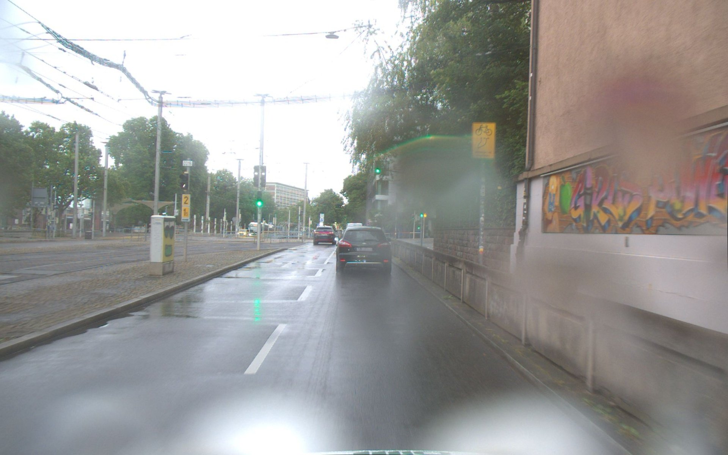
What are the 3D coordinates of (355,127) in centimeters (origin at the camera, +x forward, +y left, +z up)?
(3091, 73, 464)

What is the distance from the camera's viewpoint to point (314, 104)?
26.3 m

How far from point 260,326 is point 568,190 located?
21.4 feet

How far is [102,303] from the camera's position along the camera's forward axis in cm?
1097

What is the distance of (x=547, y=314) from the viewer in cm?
689

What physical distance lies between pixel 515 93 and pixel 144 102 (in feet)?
41.2

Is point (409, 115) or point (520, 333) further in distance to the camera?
point (409, 115)

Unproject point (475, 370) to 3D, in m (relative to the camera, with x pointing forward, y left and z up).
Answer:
(6.61, -1.14, -1.51)

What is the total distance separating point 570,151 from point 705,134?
4.85 m

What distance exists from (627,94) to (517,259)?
6253 mm

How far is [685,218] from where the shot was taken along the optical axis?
307 inches

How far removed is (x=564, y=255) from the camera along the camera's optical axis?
39.5 feet

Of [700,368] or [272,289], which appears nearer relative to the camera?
[700,368]

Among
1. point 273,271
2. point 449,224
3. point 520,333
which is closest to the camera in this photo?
point 520,333

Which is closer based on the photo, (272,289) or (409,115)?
(272,289)

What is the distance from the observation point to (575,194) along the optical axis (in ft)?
38.4

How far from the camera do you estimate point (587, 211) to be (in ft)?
36.4

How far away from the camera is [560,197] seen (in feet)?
41.0

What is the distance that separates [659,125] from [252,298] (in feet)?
28.1

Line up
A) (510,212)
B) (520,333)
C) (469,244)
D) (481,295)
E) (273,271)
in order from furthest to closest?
(469,244) → (273,271) → (510,212) → (481,295) → (520,333)

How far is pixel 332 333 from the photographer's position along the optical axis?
879cm

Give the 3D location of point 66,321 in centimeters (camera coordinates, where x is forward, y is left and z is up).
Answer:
(889, 441, -136)

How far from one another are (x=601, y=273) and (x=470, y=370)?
15.2 feet
